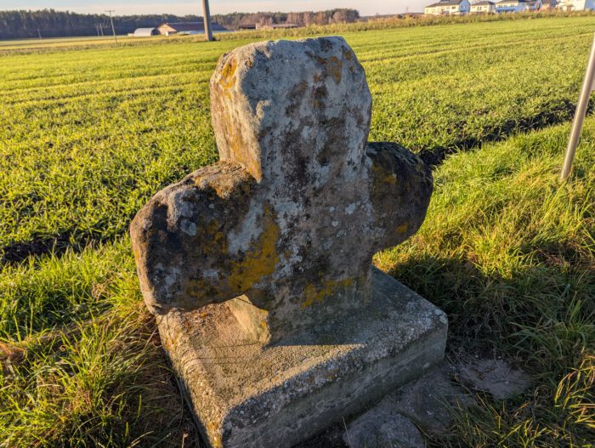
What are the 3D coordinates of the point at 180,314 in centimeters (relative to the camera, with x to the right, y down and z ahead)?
(-67, 52, 234)

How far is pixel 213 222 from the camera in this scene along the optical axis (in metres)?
1.61

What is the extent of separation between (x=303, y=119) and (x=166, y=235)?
2.31ft

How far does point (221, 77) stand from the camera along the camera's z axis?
5.27 feet

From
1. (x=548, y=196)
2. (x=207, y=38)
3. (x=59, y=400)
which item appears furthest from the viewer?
(x=207, y=38)

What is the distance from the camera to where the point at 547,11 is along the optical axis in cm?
4009

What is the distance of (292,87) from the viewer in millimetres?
1563

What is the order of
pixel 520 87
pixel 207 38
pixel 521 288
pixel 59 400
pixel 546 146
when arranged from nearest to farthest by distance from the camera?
pixel 59 400 < pixel 521 288 < pixel 546 146 < pixel 520 87 < pixel 207 38

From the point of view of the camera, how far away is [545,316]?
8.38ft

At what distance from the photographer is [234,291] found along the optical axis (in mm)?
1764

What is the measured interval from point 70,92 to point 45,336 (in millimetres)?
10763

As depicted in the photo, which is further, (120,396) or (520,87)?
(520,87)

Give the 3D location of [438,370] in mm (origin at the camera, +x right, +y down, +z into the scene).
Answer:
(832, 865, 2414)

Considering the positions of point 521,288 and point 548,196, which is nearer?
point 521,288

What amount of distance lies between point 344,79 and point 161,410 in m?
1.81

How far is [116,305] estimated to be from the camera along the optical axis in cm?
266

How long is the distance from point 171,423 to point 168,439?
0.08 meters

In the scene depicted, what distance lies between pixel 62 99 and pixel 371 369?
11.2m

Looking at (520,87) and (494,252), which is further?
(520,87)

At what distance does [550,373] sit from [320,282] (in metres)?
1.39

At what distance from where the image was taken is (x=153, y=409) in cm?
208

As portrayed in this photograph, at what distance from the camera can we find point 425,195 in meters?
2.14

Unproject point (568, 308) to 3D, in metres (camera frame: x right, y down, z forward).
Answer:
(1.67, 0.52, 2.51)
